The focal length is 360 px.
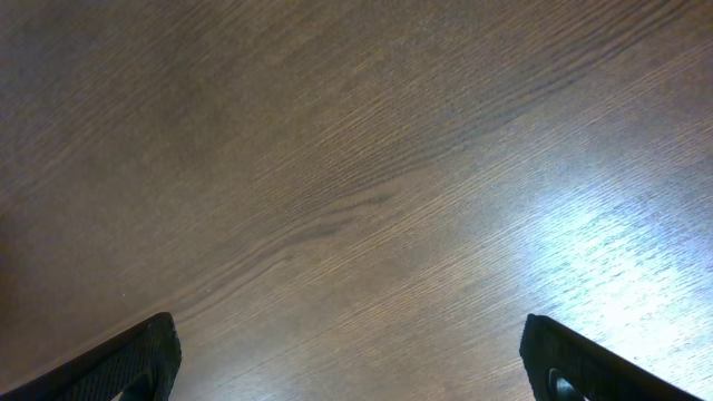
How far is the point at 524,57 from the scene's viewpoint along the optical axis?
0.855 feet

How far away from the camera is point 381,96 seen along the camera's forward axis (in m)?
0.275

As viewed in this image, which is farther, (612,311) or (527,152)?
(612,311)

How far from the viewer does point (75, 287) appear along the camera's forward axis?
334 mm

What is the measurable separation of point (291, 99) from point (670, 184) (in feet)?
0.970

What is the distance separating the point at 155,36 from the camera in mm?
279

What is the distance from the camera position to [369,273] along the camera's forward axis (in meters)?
0.306

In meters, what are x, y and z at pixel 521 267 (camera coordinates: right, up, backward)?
(0.138, -0.056, -0.294)

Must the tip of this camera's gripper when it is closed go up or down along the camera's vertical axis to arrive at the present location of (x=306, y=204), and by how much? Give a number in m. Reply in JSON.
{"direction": "up", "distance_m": 0.031}

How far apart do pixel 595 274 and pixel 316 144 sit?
24.8cm

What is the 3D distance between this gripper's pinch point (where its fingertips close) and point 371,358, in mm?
253

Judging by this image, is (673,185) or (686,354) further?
(686,354)

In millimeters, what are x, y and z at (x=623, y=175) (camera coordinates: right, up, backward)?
(205, 18, -272)

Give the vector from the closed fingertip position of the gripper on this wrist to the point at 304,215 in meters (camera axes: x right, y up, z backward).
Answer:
(-0.040, 0.021, -0.205)

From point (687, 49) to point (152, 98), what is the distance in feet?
1.309

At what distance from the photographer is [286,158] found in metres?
0.291

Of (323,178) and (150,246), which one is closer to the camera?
(323,178)

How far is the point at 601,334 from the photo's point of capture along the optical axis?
300mm

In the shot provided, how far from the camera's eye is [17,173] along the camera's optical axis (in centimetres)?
31.4

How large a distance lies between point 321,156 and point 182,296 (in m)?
0.182

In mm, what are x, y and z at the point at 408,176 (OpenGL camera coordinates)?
(43, 18, -286)

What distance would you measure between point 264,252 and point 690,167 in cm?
33.7

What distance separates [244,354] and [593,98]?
0.359 meters

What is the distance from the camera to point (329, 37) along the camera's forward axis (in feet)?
0.883

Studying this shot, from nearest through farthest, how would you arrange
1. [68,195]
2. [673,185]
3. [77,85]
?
[673,185] < [77,85] < [68,195]

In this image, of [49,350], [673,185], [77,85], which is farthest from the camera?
[49,350]

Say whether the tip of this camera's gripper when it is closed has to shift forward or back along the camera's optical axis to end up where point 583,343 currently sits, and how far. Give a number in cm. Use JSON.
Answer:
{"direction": "back", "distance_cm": 2.0}
